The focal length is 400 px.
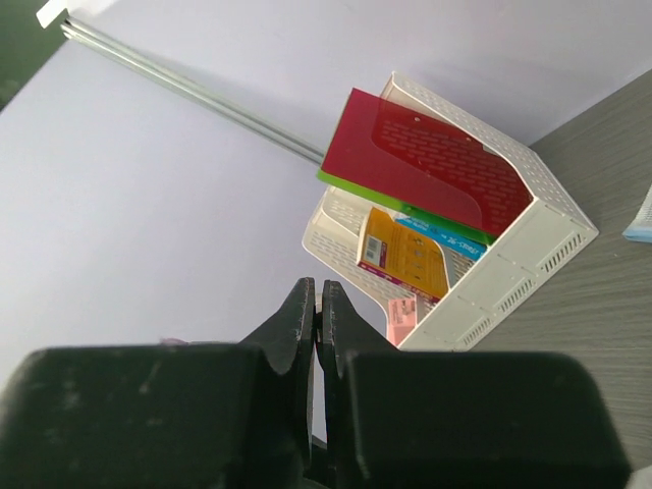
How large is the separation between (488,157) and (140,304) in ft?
2.241

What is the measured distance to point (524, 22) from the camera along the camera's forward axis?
0.516 m

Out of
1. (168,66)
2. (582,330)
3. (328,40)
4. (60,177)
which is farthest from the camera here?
(168,66)

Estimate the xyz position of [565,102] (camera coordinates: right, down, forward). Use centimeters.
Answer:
(35.9, -21.3, 59.4)

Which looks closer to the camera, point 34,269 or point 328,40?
point 328,40

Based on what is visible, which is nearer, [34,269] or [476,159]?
[476,159]

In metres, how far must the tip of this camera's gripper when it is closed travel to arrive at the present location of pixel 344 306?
0.033

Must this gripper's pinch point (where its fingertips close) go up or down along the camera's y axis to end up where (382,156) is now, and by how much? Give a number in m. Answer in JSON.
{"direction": "up", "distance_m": 0.137}

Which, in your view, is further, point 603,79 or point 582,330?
point 603,79

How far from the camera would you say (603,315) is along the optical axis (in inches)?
15.71

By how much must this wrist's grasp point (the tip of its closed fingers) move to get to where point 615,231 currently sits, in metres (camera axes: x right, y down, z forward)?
(0.319, -0.032, 0.283)

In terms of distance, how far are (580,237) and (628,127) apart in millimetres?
160

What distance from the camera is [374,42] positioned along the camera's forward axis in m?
0.632

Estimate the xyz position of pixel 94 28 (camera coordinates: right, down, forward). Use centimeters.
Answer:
(-50.6, -46.8, 85.4)

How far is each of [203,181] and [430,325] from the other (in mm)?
574

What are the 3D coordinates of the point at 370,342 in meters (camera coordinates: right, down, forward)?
(0.010, 0.022, 0.089)

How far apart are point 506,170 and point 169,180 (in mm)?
657

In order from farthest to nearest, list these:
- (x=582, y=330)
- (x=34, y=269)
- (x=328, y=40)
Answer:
(x=34, y=269), (x=328, y=40), (x=582, y=330)

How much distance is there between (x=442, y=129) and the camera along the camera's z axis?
62.5 centimetres

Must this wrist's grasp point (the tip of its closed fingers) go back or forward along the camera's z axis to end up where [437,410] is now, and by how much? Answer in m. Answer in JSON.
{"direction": "back", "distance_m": 0.117}

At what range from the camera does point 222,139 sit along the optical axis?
35.67 inches

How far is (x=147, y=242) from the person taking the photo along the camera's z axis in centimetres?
80.3

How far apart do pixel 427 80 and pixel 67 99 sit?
2.409 feet

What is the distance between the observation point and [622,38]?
487 millimetres

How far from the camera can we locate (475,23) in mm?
542

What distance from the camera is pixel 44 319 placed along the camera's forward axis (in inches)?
28.39

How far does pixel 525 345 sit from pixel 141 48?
92.6 centimetres
